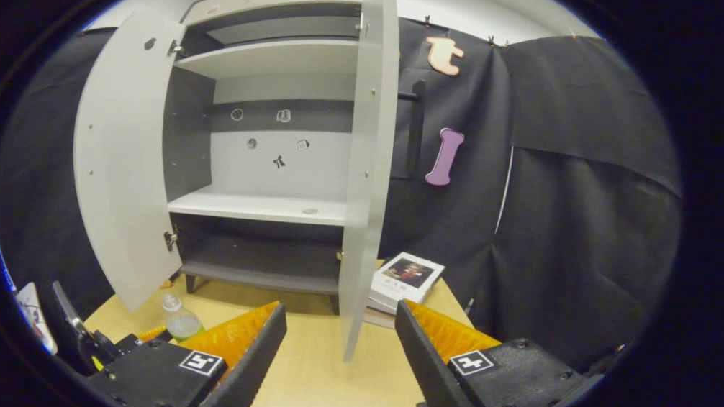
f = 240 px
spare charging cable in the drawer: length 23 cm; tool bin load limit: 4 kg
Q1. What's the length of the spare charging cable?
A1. 23 cm

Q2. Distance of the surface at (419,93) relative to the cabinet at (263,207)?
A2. Around 42.9 cm.

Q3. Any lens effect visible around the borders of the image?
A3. Yes, fisheye distortion with dark corners.

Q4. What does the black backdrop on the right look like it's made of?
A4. Fabric, by the look of it.

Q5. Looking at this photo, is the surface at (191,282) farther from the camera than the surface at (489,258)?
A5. no

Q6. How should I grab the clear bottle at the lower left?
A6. Grip it gently around the body so it doesn't crush or tip over.

